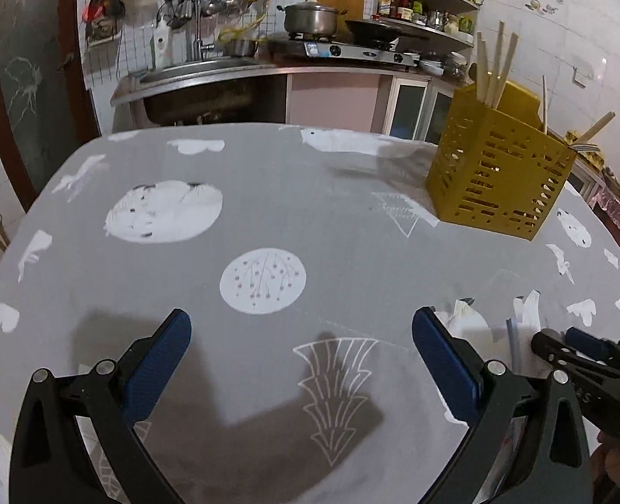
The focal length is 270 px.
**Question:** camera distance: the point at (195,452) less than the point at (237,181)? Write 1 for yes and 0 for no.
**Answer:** 1

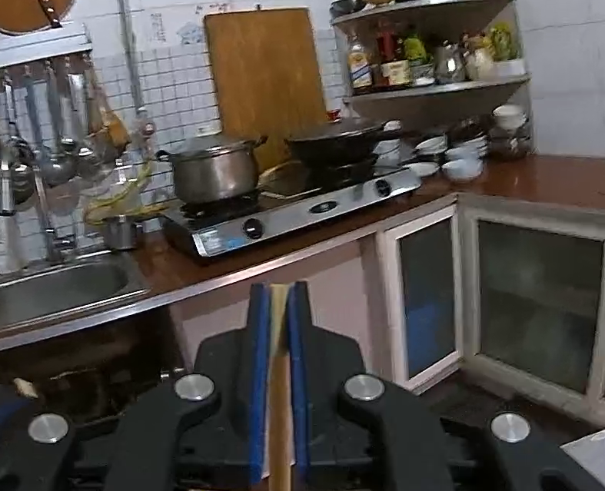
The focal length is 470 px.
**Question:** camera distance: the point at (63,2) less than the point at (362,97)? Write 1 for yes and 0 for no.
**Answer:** 1

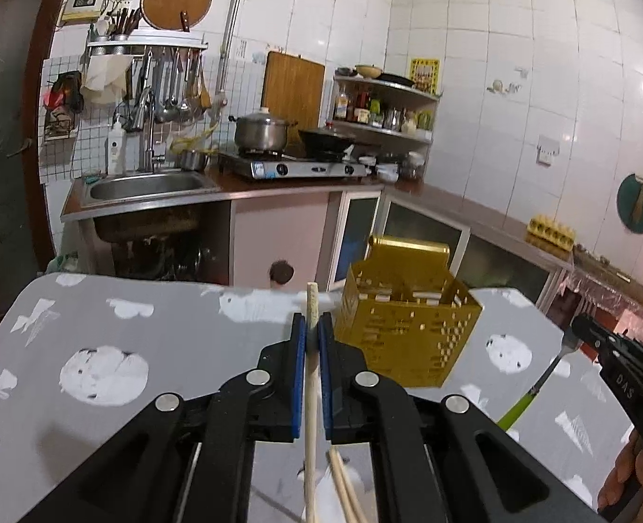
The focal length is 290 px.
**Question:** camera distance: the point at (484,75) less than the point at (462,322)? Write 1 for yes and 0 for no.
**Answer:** 0

